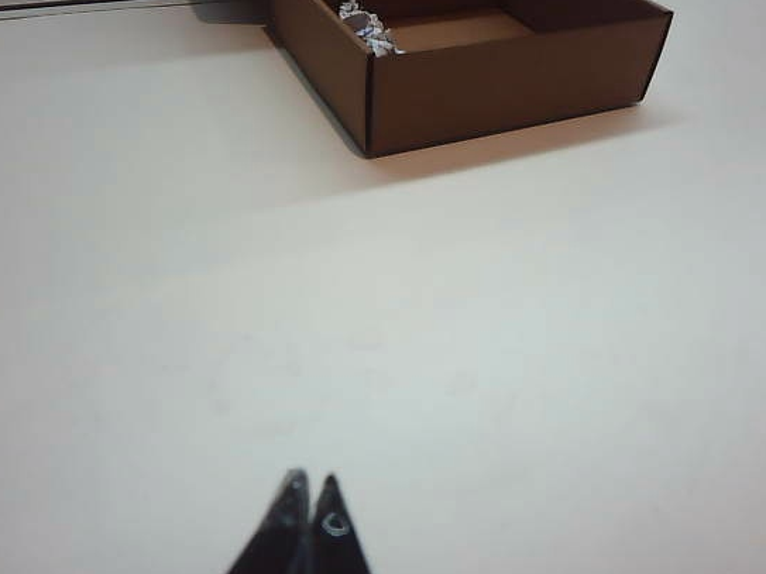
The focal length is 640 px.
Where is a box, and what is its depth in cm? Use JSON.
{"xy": [517, 40], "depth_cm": 36.0}
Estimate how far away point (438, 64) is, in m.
0.349
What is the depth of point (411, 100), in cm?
35.7
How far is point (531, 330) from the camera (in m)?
0.274
